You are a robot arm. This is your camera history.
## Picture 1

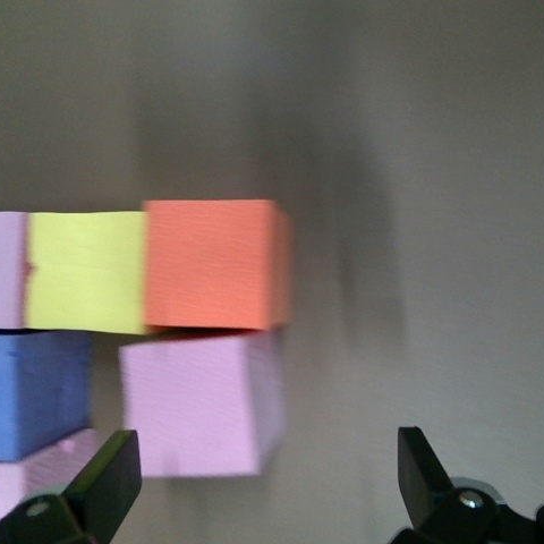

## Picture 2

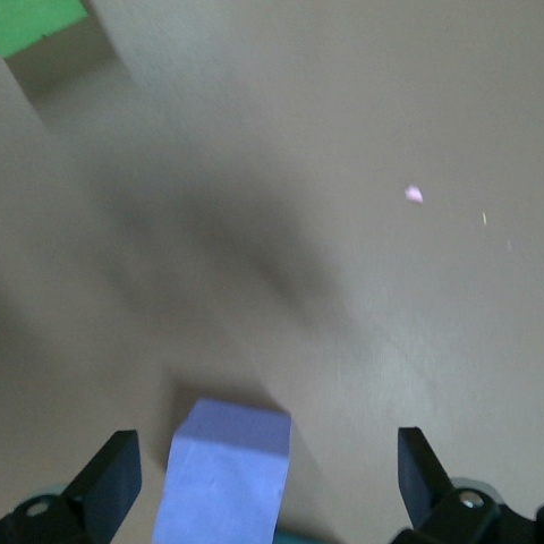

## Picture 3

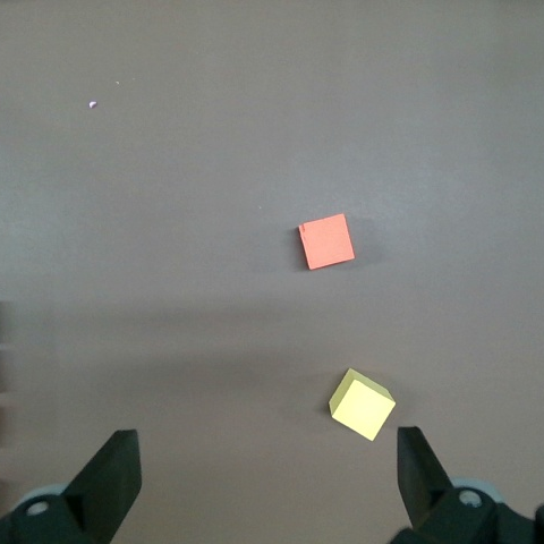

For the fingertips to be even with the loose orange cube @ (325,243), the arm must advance 40 cm.
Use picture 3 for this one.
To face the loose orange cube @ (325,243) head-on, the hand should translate 5 cm right and 5 cm up.
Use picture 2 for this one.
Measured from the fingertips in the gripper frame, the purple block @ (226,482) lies 3 cm left, 5 cm down and 5 cm forward.
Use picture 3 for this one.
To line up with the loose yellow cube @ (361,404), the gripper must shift right.
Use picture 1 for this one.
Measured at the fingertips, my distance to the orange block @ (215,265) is 8 cm.
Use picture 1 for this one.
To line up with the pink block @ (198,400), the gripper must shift left.
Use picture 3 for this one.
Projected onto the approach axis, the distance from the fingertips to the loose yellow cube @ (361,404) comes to 39 cm.
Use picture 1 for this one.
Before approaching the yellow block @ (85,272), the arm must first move 9 cm left and 5 cm up.
